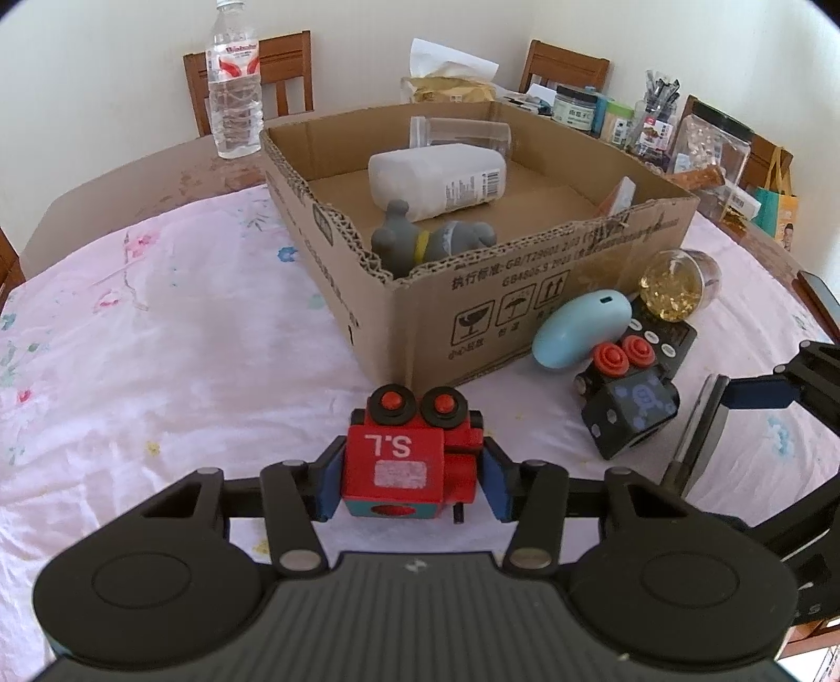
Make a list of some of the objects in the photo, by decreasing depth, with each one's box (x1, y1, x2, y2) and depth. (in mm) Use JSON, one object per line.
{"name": "wooden chair", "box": [519, 40, 610, 92], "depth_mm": 1148}
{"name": "wooden chair", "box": [183, 31, 313, 136], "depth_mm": 868}
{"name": "clear jar with black lid", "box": [552, 85, 598, 133], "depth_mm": 504}
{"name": "clear plastic water bottle", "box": [207, 0, 263, 159], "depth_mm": 356}
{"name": "clear plastic cup", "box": [409, 116, 511, 158], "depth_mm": 296}
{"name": "cardboard box", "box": [262, 102, 698, 393], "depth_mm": 287}
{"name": "white plastic bottle", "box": [368, 143, 506, 221], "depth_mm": 235}
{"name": "clear plastic cup", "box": [639, 249, 721, 322], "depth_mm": 197}
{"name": "gray plush toy", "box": [371, 200, 496, 278], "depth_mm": 183}
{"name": "light blue plastic object", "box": [532, 290, 632, 369], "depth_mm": 167}

